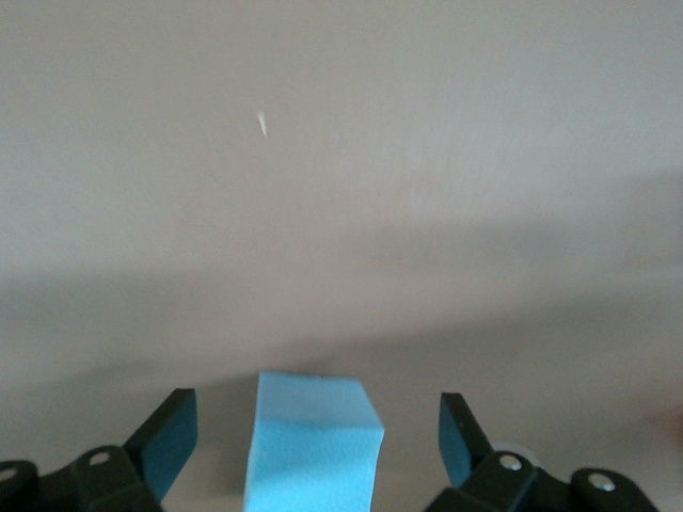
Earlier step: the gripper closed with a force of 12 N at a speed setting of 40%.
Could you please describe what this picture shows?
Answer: A light blue block sits between two black gripper fingers with blue inner pads, against a plain greyish surface with soft shadows.
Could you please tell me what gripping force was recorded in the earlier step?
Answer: 12 N
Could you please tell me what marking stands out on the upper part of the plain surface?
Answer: There is a small, thin white streak on it.
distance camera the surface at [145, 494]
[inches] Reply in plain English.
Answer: Close to 3.4 inches.
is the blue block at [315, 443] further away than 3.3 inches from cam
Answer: yes
